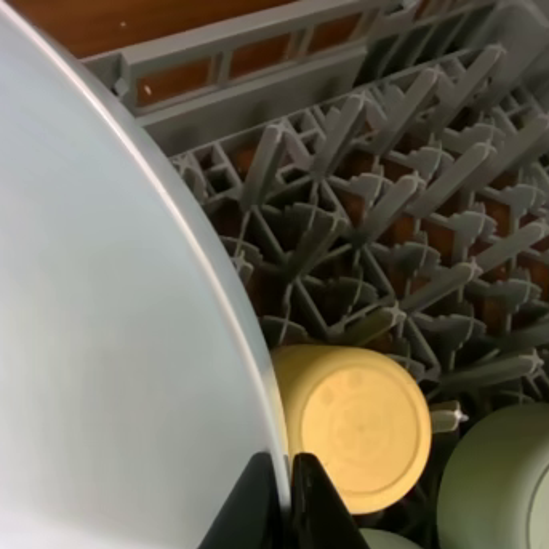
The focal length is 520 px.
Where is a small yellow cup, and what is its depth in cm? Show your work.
Position in the image: (357, 415)
Edges: (344, 347), (373, 511)
Apparent size = √((373 − 344)² + (511 − 347)²) = 167 px
True size ≈ 5.7 cm
Distance from the camera = focal length × true size / apparent size = 520 × 5.7 / 167 = 17.7 cm
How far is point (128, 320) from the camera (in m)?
0.117
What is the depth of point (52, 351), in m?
0.128
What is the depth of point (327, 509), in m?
0.070
